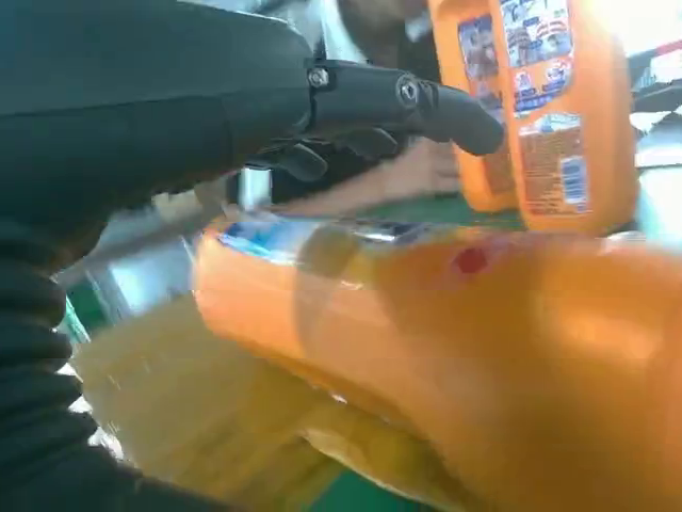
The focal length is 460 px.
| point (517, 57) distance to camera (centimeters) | 31.1 |
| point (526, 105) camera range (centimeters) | 31.6 |
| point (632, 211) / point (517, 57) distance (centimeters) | 14.2 |
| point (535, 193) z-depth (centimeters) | 33.2 |
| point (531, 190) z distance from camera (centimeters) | 33.4 |
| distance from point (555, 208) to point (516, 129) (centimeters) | 6.6 |
